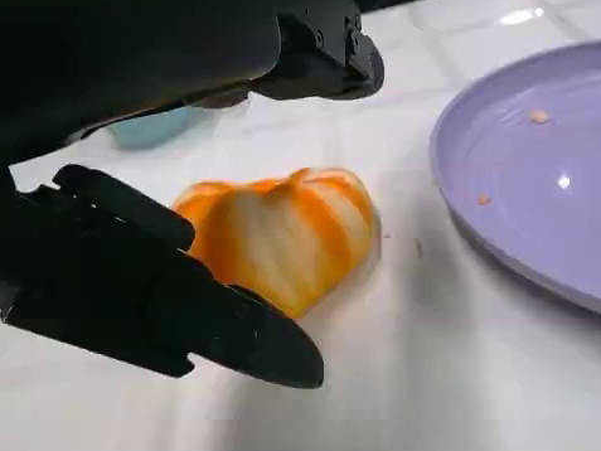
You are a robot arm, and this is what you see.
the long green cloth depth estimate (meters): no long green cloth visible
the plate camera range (meters): 0.234
the spot at (131, 176) vs the spot at (486, 282) farther: spot at (131, 176)
